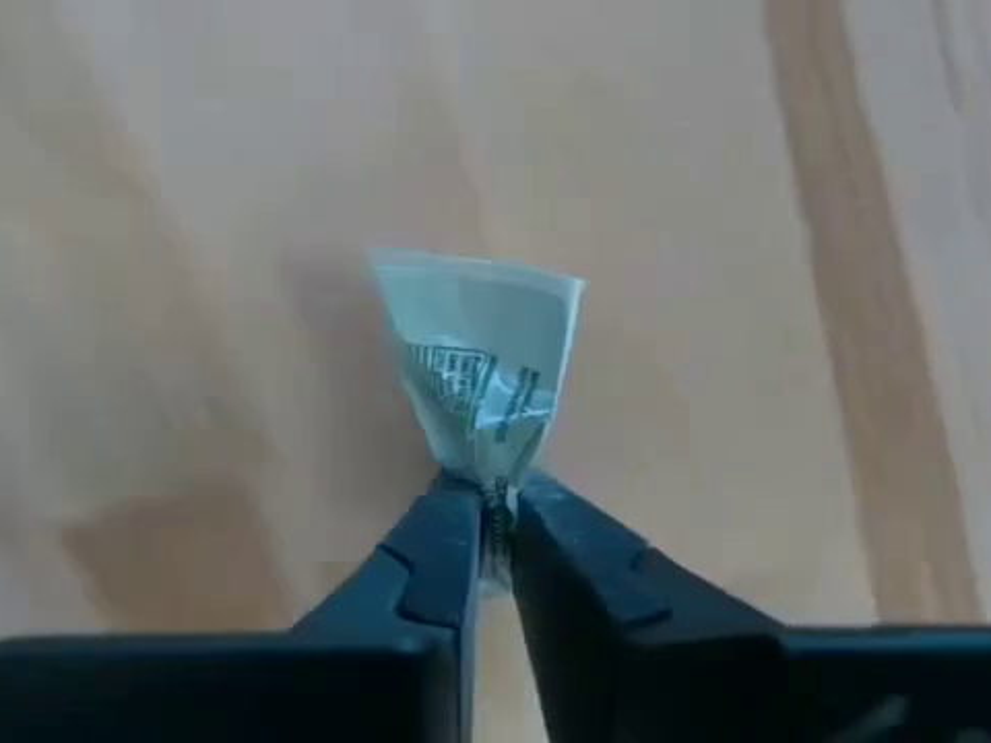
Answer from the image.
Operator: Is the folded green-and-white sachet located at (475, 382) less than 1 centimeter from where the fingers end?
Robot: no
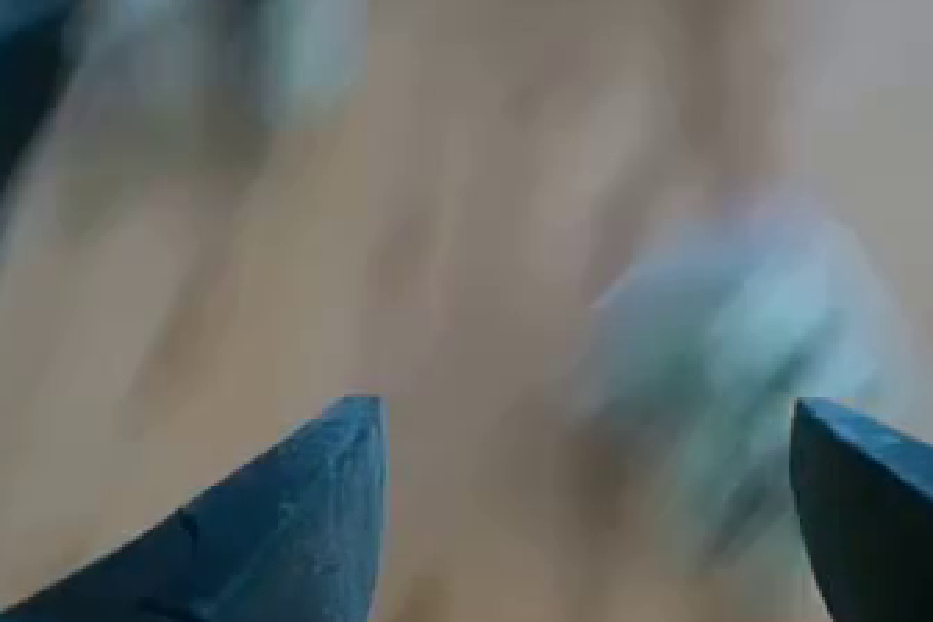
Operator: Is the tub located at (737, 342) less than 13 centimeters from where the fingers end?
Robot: no
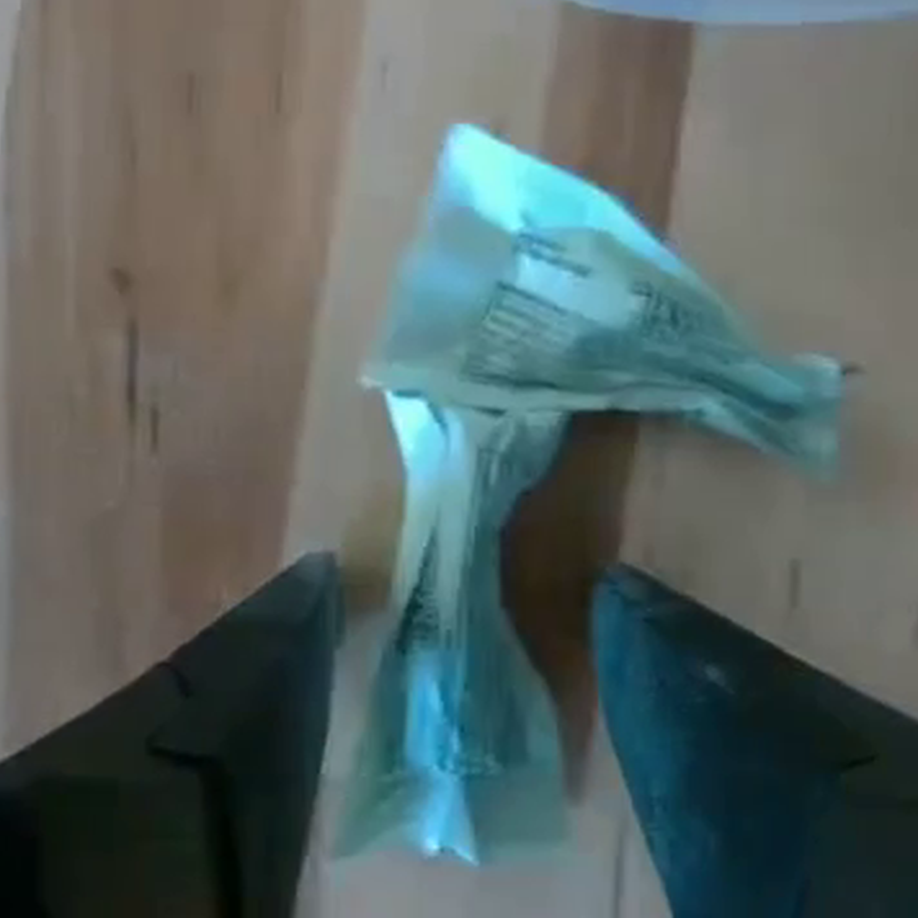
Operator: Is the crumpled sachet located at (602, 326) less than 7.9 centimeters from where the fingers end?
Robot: yes
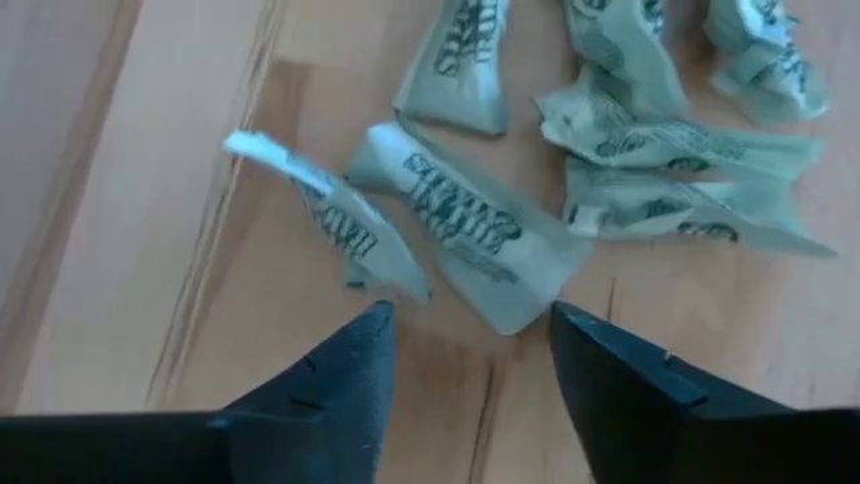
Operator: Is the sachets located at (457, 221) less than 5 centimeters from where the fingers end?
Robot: yes
